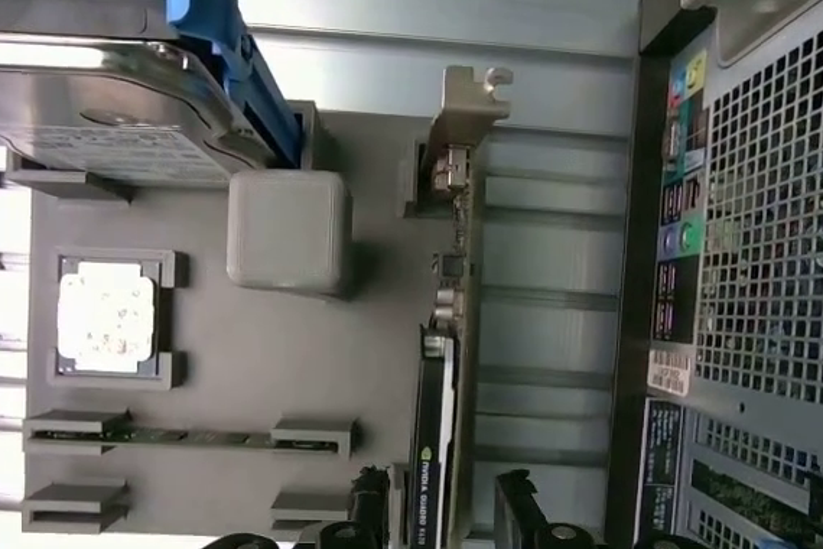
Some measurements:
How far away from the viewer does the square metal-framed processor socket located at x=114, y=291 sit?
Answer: Depth: 26.2 cm.
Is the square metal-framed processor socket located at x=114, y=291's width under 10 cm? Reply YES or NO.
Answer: YES
